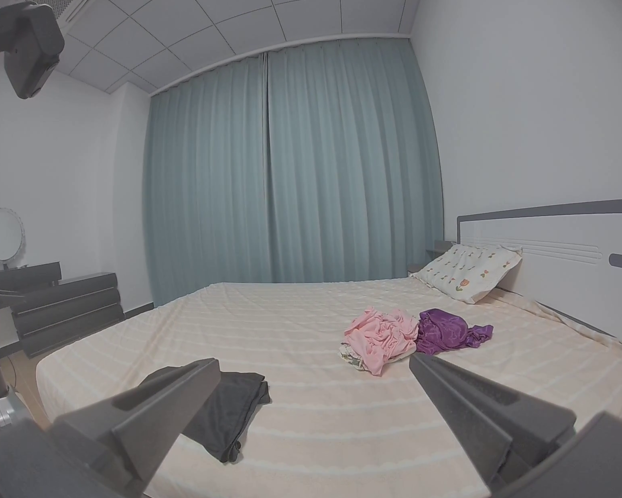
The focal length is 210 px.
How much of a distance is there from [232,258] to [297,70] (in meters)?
2.108

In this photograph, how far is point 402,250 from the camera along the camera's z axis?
181.3 centimetres

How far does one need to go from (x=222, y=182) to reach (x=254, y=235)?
66.6 cm

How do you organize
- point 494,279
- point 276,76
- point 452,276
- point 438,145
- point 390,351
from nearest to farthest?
point 390,351, point 494,279, point 452,276, point 438,145, point 276,76

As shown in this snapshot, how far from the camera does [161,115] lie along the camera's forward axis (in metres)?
2.053

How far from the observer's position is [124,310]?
1.811 meters

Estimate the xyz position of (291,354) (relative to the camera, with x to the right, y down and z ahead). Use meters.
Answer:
(-0.060, 0.332, 0.607)

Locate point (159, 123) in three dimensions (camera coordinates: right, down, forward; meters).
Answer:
(-1.946, -1.632, 2.065)

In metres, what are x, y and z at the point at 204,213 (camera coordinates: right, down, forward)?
(-1.118, -0.380, 2.037)

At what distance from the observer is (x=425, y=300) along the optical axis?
3.138 ft

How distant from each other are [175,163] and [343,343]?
2551mm

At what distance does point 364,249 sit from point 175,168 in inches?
88.93

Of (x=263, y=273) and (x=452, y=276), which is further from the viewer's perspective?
(x=263, y=273)

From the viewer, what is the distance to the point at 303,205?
6.161ft

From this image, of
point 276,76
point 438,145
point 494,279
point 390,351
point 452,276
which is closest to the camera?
point 390,351

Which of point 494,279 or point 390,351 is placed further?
point 494,279

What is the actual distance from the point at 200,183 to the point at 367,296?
6.535 feet

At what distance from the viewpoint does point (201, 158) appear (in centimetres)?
199.7

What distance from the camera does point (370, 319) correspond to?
0.617 metres

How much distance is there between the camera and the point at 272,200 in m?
1.925

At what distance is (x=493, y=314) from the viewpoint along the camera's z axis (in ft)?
2.205

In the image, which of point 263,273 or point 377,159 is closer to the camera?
point 377,159

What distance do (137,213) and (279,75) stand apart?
90.10 inches
